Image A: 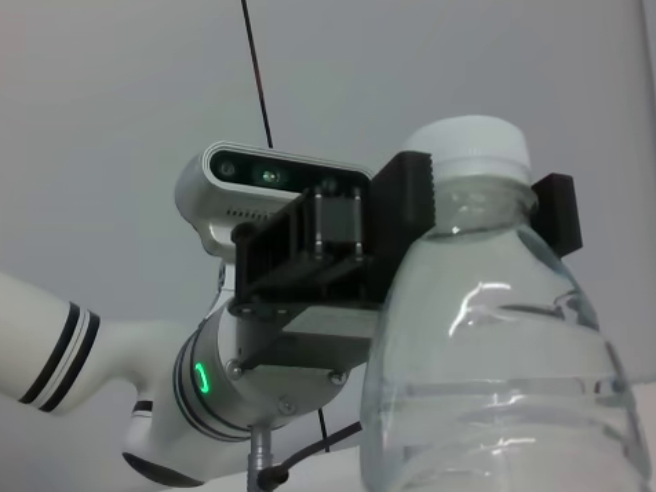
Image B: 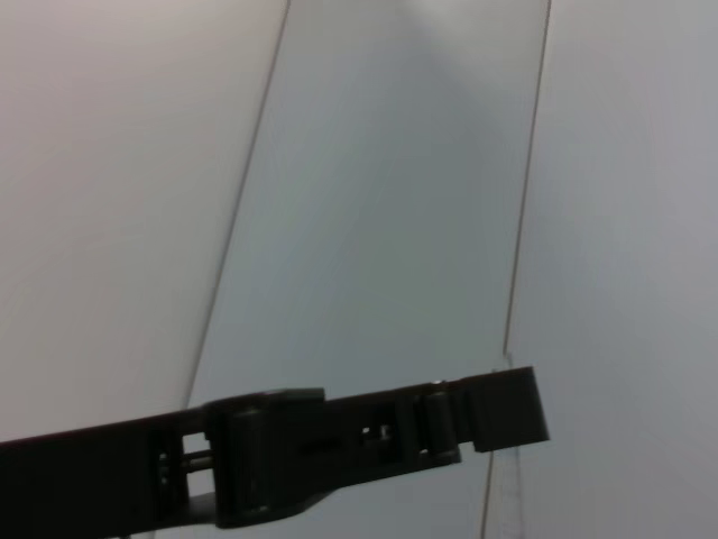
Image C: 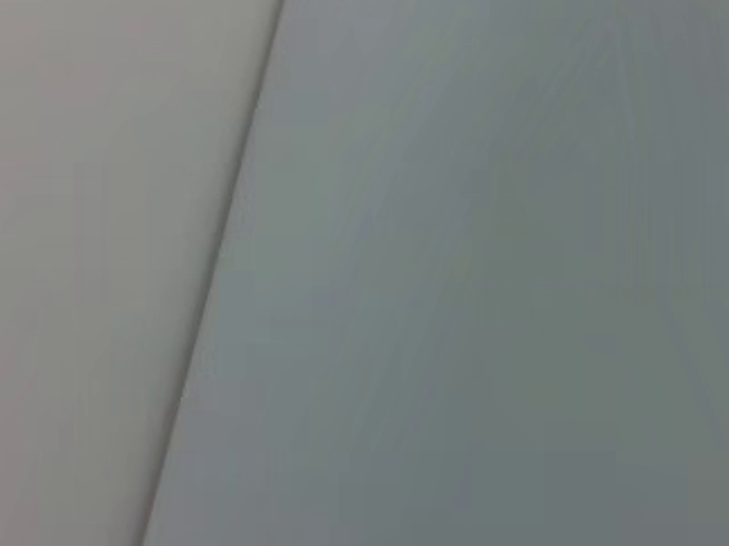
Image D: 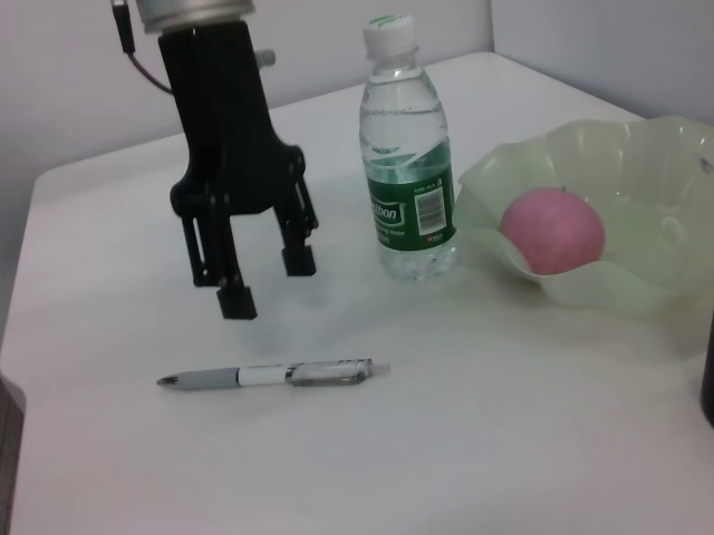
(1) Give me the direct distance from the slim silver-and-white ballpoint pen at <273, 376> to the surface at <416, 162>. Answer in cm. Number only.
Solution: 16.4
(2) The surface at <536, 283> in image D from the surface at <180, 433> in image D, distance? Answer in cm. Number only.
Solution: 25.1
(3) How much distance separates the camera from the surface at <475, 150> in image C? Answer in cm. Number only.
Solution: 73.3
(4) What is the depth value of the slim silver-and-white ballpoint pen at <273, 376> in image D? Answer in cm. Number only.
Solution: 41.8
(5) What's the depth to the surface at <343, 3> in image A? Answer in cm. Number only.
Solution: 73.2
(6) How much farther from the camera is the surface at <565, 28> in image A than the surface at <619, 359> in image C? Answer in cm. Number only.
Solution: 14.8
